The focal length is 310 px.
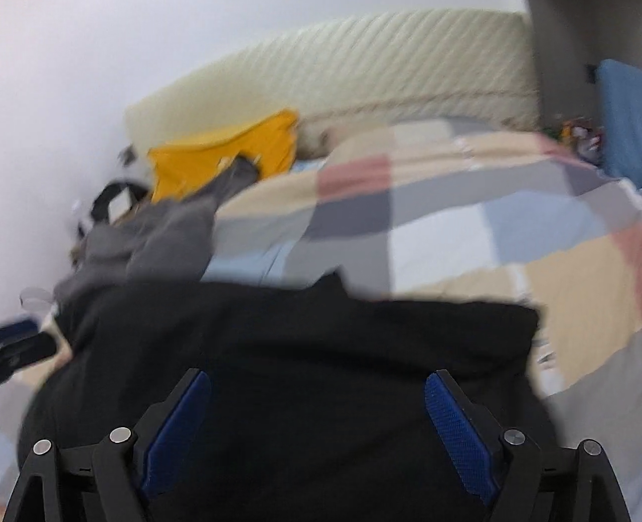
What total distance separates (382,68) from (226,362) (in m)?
1.064

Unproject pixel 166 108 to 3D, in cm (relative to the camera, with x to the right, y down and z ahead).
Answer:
(-63.8, -65.9, 106.0)

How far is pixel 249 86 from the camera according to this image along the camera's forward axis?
99.7 cm

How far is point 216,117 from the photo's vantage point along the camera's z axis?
1071 millimetres

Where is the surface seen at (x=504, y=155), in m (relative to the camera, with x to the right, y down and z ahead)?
(0.462, -0.277, 0.646)

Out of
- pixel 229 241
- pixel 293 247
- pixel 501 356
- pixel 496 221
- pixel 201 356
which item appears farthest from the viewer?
pixel 229 241

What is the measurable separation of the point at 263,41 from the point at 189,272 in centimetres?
89.0

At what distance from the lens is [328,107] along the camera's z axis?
3.330ft

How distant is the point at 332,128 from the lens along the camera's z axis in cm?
101.9

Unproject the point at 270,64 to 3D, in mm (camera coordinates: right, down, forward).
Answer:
(-178, -727, 947)

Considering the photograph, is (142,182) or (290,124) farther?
(142,182)

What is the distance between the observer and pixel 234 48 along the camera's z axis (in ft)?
3.175

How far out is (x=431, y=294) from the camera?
1.364 feet

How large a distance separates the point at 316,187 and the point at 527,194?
0.482 meters

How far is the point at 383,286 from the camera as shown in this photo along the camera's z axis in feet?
1.516

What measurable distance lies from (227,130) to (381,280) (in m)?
0.899

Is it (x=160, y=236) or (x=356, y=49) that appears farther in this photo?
(x=356, y=49)

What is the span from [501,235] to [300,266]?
1.168 feet

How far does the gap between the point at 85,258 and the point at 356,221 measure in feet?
2.690

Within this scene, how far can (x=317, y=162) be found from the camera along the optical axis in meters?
1.034

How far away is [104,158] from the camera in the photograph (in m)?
1.302

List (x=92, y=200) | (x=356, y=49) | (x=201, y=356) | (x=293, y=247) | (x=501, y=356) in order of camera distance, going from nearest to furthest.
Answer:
(x=201, y=356) < (x=501, y=356) < (x=293, y=247) < (x=356, y=49) < (x=92, y=200)

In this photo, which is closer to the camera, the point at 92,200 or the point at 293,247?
the point at 293,247
